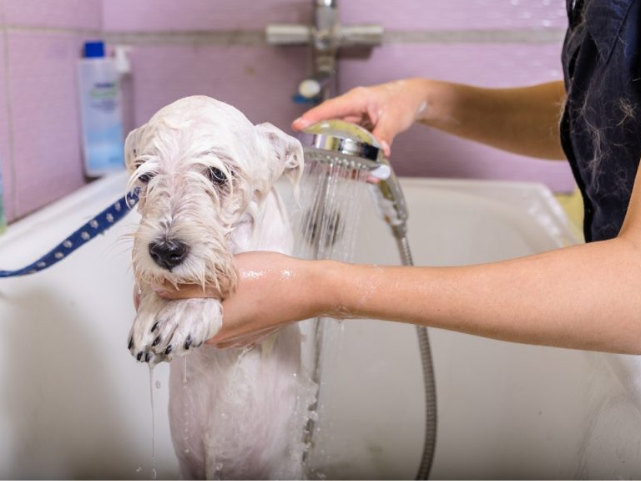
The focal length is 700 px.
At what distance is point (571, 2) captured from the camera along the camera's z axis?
0.97 metres

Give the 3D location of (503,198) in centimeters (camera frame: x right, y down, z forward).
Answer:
(38, -9, 145)

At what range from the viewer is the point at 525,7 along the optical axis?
4.79 ft

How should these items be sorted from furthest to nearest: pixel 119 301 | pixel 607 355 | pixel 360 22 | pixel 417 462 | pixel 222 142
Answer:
pixel 360 22 > pixel 417 462 > pixel 119 301 > pixel 607 355 > pixel 222 142

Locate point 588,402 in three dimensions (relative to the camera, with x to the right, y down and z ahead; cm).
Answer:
(33, 20, 85)

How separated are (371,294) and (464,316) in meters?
0.09

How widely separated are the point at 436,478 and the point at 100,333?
613mm

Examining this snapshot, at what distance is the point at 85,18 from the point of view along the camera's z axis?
143 centimetres

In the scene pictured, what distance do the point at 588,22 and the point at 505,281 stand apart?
0.40 m

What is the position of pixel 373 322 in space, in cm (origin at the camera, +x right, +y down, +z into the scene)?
(10, 16, 132)

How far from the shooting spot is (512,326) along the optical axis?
630mm

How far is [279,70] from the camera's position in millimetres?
1517

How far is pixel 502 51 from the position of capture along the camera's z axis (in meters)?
1.49

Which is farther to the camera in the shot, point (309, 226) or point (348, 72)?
point (348, 72)

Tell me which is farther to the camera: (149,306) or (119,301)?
(119,301)

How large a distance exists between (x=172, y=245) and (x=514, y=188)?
1.08 meters

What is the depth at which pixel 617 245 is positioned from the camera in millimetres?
613

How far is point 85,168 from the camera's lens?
4.70 feet

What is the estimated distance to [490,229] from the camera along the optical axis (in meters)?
1.37

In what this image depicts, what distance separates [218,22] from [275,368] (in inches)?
37.4

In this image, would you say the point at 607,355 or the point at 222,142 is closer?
the point at 222,142

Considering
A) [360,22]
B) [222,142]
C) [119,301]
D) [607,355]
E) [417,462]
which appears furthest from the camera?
[360,22]

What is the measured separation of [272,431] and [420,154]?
91cm
